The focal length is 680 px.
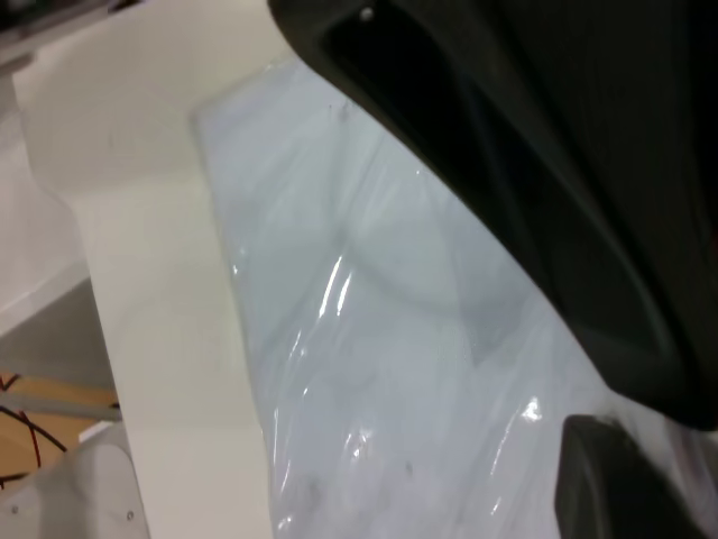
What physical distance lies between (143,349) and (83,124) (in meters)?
0.16

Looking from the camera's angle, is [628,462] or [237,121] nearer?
[628,462]

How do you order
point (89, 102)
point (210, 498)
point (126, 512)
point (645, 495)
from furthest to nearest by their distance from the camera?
point (126, 512)
point (89, 102)
point (210, 498)
point (645, 495)

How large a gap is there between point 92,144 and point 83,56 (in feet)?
0.22

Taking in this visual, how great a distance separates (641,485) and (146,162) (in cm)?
33.3

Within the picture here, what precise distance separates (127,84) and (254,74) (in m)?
0.09

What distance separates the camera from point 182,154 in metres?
0.37

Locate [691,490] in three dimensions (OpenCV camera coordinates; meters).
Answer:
(0.054, 0.034, 0.110)

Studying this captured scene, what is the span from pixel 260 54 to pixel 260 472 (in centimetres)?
21.2

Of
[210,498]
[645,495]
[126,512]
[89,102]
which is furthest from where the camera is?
[126,512]

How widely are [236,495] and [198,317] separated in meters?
0.09

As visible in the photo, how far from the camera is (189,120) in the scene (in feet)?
1.22

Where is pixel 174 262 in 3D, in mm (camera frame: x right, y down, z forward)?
(-91, -7, 347)

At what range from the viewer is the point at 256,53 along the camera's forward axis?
0.36m

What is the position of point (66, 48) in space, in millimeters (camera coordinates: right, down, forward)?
(-183, -145, 440)

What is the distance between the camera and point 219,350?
0.32 meters

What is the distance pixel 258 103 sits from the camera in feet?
1.15

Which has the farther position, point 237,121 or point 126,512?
point 126,512

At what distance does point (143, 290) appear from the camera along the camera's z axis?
352 millimetres

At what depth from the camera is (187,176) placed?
0.36 m

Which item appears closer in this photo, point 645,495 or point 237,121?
point 645,495

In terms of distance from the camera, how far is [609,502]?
9.5cm

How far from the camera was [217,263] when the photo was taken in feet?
1.09
